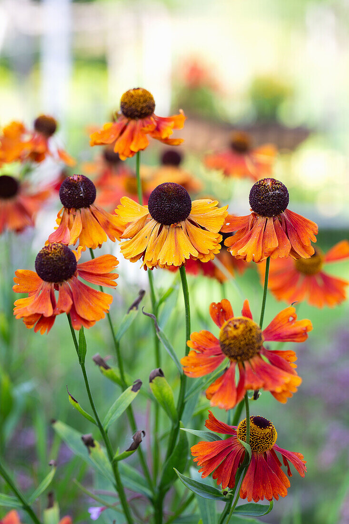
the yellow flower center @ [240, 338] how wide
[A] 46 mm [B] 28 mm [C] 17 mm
C

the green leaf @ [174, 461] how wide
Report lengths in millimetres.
9 mm

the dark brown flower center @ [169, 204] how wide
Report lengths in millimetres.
18 mm

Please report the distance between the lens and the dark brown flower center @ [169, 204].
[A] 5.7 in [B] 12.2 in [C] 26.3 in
B

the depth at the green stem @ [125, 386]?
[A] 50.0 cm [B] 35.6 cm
B

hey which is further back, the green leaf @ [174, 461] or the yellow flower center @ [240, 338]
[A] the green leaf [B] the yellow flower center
A

